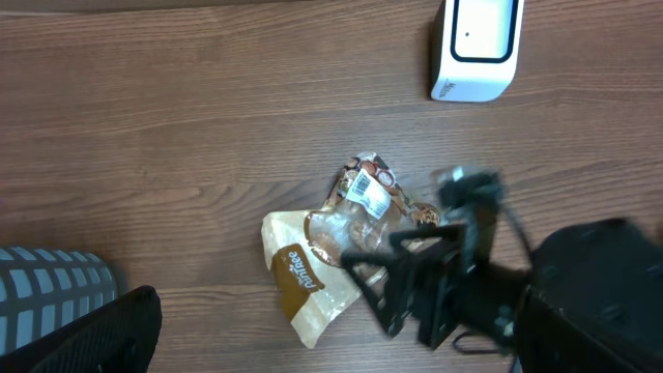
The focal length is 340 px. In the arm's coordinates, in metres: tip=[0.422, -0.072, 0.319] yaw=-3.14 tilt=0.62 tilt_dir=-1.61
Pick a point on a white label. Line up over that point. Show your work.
White label: pixel (367, 193)
Going straight down, the gripper lands at: (323, 259)
Gap right in the image: about 0.047 m
Gap up in the image: about 0.075 m
Image right, in the arm's axes = (cos(yaw), sin(yaw)) = (cos(-3.14), sin(-3.14)) = (-1.000, -0.002)
Image up, in the arm's axes = (-sin(yaw), cos(yaw)) = (0.002, -1.000)
Move = gap right * image right + gap up * image up = 0.047 * (-1.000, -0.002) + 0.075 * (0.002, -1.000) = (-0.047, -0.075) m
Goal = tip + move = (0.422, -0.072) + (-0.047, -0.075) = (0.375, -0.147) m
Length of the move = sqrt((-0.047)^2 + (-0.075)^2) = 0.089 m
Already lined up (within 0.02 m)? 0.089 >= 0.02, so no
